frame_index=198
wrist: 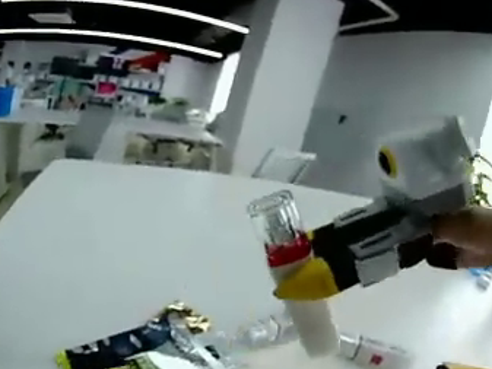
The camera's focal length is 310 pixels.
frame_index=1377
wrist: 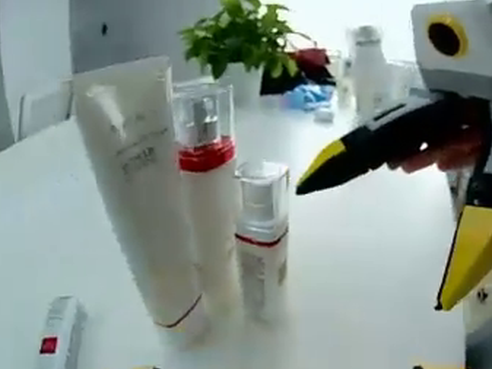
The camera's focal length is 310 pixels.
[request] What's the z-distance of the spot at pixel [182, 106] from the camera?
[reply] About 17.1 cm.
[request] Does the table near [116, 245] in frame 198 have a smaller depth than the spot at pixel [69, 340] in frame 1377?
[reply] No.
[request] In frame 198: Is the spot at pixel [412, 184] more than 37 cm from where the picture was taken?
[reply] No.
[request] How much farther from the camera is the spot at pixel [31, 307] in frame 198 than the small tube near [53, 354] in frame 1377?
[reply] 13.7 cm.
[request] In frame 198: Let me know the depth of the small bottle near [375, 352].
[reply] About 32.3 cm.
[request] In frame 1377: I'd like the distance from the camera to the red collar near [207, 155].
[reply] About 18.4 cm.
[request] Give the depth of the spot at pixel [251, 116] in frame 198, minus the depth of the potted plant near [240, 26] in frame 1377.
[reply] 199.7 cm.
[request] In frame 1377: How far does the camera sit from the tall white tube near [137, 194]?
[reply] About 14.3 cm.
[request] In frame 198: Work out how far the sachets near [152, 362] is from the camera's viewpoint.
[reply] About 27.1 cm.
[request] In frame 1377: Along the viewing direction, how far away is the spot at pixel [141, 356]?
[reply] About 19.2 cm.
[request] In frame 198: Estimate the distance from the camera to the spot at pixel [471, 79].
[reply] About 206.9 cm.
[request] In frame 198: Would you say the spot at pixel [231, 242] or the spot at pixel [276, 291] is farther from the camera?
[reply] The spot at pixel [231, 242].
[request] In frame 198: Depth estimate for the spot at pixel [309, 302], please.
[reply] About 23.5 cm.
